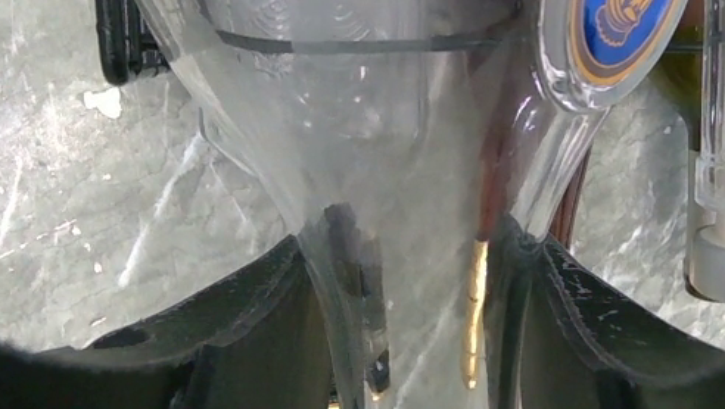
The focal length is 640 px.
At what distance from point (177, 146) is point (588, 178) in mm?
188

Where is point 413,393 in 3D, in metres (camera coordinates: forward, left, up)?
(0.087, -0.007, -0.025)

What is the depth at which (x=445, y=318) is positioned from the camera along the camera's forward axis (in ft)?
0.281

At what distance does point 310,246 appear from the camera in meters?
0.118

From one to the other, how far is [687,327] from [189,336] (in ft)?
1.096

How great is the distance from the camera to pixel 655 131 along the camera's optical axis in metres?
0.308

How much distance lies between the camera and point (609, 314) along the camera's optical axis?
8.4 centimetres

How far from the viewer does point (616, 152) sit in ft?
1.000

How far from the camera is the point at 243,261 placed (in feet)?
0.883

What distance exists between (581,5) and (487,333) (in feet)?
0.146

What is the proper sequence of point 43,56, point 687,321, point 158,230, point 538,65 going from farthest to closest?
point 687,321, point 158,230, point 43,56, point 538,65

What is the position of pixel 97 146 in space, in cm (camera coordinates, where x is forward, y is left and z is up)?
(24.6, 9.5, 2.2)

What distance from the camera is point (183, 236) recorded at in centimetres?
26.1

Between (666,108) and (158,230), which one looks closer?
(158,230)

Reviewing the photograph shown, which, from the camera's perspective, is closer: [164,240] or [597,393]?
[597,393]

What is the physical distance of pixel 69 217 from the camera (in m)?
0.250

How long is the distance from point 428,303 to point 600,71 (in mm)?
38

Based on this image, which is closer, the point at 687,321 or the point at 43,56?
the point at 43,56

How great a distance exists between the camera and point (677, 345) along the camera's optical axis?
0.071 meters

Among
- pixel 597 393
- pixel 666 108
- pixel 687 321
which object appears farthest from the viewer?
pixel 687 321

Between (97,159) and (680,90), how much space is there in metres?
0.230

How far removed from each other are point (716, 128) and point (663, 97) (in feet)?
0.606

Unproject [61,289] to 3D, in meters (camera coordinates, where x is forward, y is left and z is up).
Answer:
(0.254, 0.109, -0.030)
